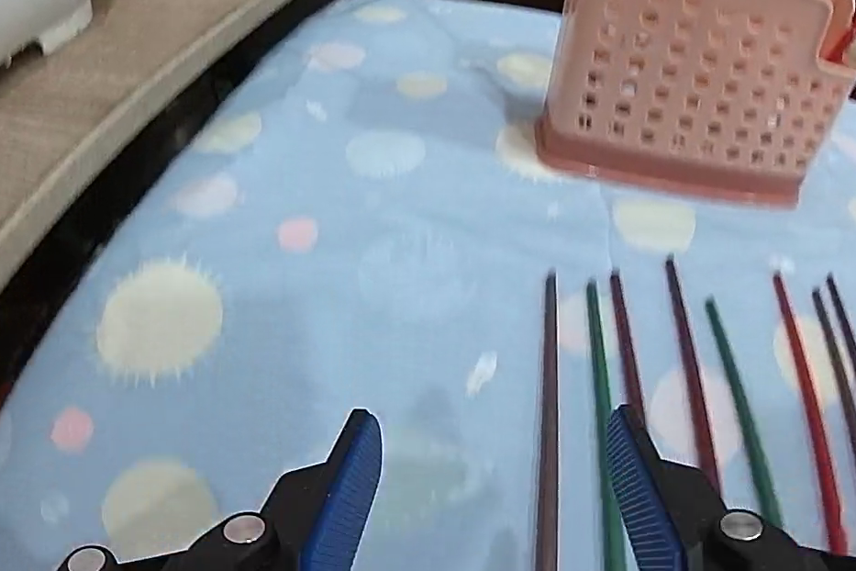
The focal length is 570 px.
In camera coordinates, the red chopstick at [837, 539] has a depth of 186 millimeters.
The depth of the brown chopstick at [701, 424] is 221 millimeters.
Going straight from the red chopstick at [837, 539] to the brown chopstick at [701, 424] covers 83 millimeters.
